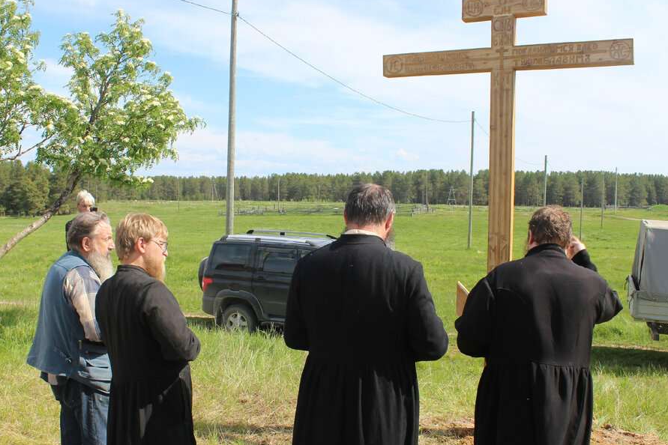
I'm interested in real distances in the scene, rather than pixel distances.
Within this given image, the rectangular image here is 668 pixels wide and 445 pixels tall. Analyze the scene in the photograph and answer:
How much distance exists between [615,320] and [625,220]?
6113 centimetres

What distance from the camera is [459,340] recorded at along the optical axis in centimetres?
294

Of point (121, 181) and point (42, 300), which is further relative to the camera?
point (121, 181)

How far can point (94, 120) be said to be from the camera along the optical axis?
9402mm

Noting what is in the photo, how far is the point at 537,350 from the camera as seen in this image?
2.82 m

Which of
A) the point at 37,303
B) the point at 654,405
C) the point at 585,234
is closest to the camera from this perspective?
the point at 654,405

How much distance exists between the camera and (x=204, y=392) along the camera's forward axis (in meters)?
5.71

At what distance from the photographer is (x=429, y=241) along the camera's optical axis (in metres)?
39.9

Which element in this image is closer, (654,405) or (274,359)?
(654,405)

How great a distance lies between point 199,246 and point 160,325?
31928 mm

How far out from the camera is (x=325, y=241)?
11.3m

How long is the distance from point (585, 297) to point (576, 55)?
2.42 meters

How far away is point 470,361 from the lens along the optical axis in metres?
9.39

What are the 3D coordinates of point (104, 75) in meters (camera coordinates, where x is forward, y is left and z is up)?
(9.51, 3.63, 2.33)

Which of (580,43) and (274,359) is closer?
(580,43)

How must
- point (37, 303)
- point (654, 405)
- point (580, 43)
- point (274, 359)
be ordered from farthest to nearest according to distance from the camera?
point (37, 303) > point (274, 359) > point (654, 405) > point (580, 43)

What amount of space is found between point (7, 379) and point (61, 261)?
3.23 meters

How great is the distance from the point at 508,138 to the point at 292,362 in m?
3.64

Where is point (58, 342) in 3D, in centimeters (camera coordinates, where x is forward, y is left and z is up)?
(318, 147, -64)

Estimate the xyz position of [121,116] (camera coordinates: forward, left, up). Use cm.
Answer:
(913, 322, 161)

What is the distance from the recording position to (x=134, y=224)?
2832 mm

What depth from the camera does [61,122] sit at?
29.7 ft

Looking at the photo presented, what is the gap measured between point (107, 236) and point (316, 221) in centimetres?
5523
